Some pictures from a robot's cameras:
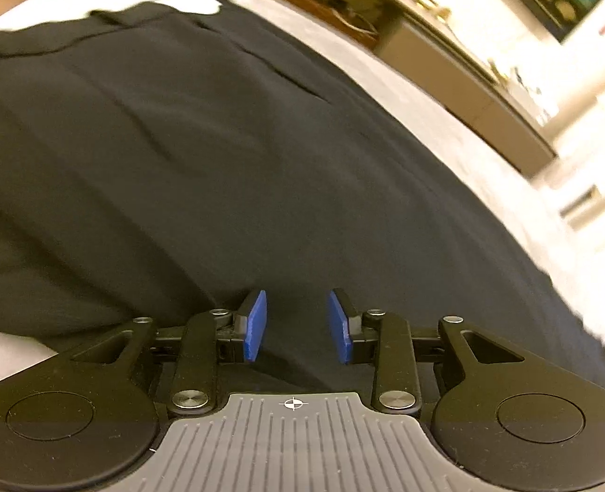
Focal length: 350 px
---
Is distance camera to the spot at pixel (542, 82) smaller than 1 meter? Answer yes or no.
no
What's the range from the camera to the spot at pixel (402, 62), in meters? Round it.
1.3 meters
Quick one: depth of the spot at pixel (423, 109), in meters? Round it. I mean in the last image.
0.5 meters
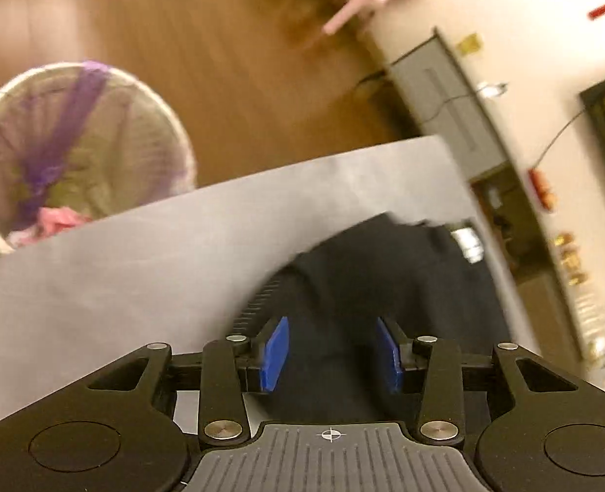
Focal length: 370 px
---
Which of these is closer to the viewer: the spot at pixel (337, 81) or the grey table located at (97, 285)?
the grey table located at (97, 285)
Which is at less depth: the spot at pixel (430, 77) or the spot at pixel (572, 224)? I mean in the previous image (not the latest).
the spot at pixel (430, 77)
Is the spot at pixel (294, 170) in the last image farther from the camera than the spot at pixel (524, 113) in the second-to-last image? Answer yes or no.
no
